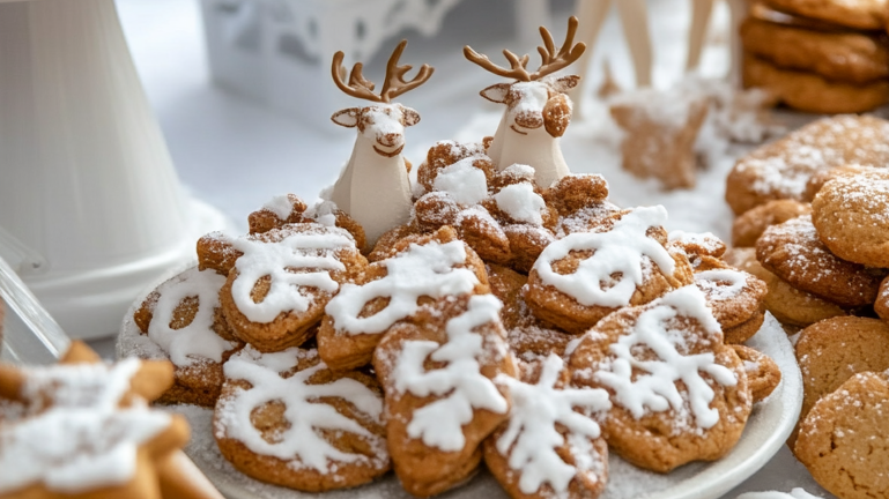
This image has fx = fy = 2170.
Query: The white decorative riser stand near x=370, y=5 is how far from the camera? Roughly is fine.
Result: About 44 inches.
Query: Could you work out the distance between the pile of cookies on tray near x=465, y=317 and the white decorative riser stand near x=370, y=5? Roughly is fine.
Result: About 15 inches.
Query: From end to end, how long is the pile of cookies on tray near x=465, y=317? Roughly is fine.
Result: About 9 inches.
Query: From this vantage point, how far off is the pile of cookies on tray near x=465, y=317? Roughly is fine.
Result: About 30 inches.
